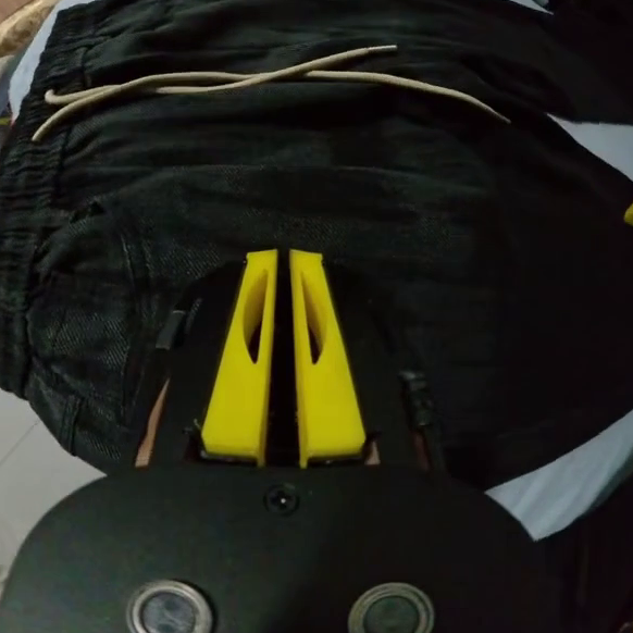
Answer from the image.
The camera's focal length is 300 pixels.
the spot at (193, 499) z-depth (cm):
5
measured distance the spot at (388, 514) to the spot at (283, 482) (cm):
2
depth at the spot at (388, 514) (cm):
5
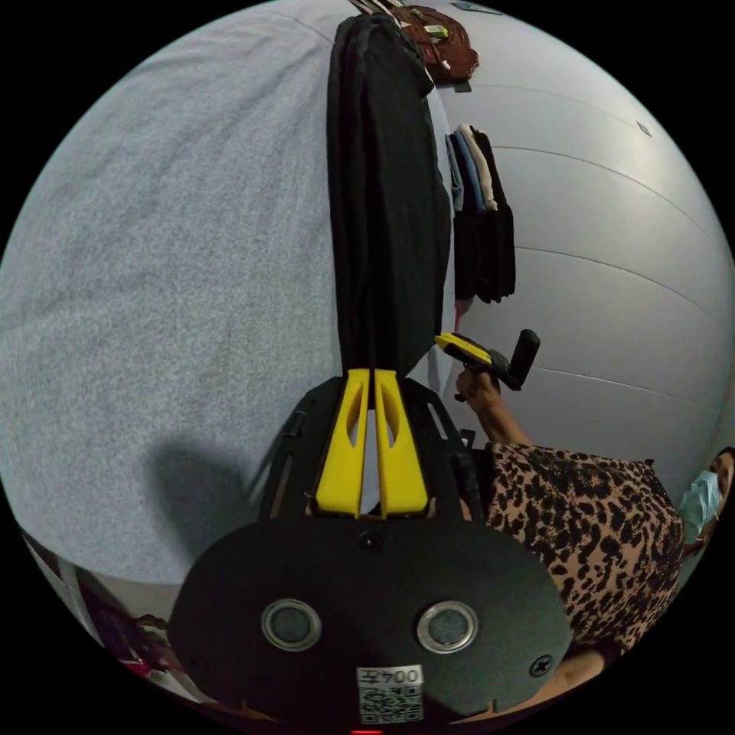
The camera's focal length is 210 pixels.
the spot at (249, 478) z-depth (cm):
12
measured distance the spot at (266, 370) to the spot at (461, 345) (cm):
36
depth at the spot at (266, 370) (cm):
12
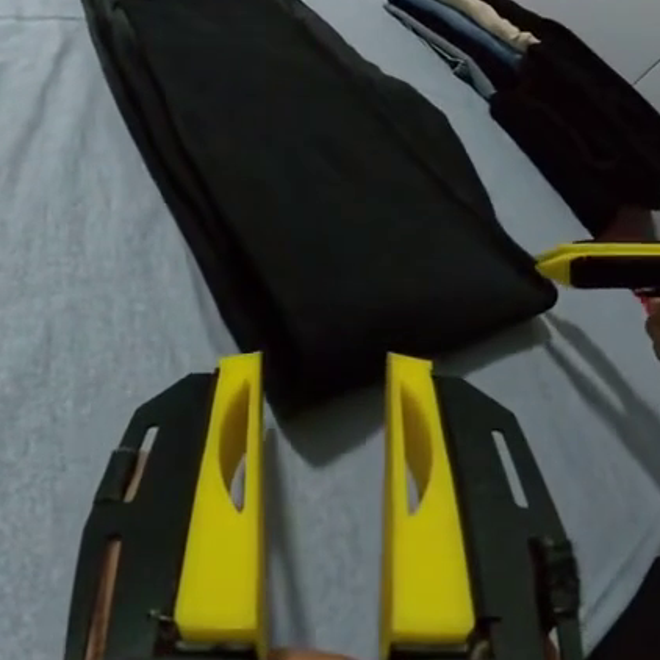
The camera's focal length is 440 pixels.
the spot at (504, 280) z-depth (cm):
40
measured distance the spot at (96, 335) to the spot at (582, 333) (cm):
54
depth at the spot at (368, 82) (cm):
48
